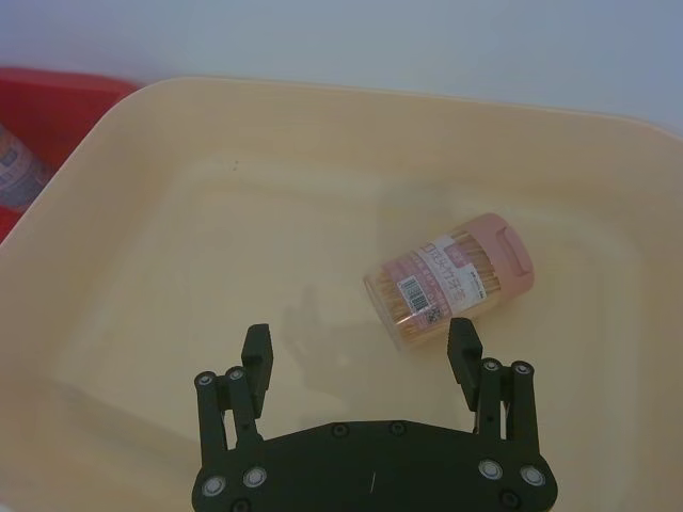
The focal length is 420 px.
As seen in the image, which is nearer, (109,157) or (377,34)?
(377,34)

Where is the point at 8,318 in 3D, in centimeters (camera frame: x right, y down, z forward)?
(-18.8, 3.5, 23.3)

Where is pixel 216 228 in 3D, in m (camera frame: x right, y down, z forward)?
(-0.092, -0.020, 0.304)

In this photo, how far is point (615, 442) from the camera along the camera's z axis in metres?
0.200

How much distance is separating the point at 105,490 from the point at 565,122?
0.308 m

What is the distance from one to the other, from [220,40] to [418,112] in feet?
0.420

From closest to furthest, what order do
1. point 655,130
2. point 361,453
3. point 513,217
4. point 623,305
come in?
point 361,453
point 655,130
point 623,305
point 513,217

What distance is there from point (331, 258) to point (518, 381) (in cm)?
15.7

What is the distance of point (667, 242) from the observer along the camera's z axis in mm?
213

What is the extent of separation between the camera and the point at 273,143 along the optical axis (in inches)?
11.74

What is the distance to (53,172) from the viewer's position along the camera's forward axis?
1.147 feet

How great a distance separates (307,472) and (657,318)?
0.648 ft

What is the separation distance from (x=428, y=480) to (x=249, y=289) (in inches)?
7.83

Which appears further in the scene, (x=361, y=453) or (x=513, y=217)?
(x=513, y=217)

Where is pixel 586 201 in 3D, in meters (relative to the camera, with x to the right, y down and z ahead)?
(0.144, -0.033, 0.247)

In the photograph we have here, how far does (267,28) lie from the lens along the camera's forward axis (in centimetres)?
23.5

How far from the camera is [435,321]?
0.728 feet

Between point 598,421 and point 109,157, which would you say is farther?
point 109,157

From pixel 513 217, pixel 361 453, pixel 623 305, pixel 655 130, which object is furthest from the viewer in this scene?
pixel 513 217

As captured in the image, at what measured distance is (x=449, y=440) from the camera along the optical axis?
0.110 meters

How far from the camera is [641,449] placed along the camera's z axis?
0.191 m

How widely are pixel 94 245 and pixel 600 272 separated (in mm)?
318

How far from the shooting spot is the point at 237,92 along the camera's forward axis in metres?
0.265
